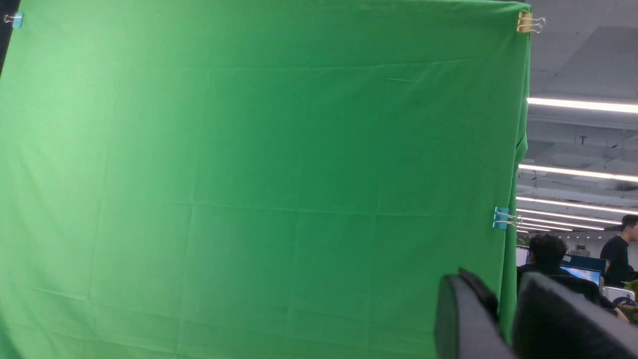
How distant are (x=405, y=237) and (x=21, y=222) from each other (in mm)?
598

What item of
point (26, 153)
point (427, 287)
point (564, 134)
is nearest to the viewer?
point (427, 287)

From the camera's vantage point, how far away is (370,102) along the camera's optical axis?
2.127ft

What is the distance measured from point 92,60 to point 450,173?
60.7 centimetres

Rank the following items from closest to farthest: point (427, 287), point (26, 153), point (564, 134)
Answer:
point (427, 287) → point (26, 153) → point (564, 134)

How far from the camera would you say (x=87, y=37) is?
30.23 inches

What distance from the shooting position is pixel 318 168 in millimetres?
645

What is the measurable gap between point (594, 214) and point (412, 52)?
4.932 m

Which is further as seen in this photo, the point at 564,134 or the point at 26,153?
the point at 564,134

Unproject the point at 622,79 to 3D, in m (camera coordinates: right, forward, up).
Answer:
(2.086, 3.216, 0.771)

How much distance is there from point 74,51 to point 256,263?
0.489m

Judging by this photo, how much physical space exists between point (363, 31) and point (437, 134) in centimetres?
19.4

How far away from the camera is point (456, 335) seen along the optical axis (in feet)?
0.275

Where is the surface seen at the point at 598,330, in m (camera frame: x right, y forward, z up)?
(0.049, 0.083, -0.026)

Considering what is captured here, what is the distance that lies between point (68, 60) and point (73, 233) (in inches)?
11.63

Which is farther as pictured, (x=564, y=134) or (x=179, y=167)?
(x=564, y=134)

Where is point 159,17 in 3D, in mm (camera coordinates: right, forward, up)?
(-278, 749, 281)

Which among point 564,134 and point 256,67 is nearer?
point 256,67

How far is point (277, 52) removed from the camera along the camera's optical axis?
693mm

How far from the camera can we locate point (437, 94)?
2.065 ft

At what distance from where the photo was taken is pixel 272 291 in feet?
2.023

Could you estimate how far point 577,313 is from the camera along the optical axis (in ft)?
0.288

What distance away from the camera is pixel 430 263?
1.914 feet
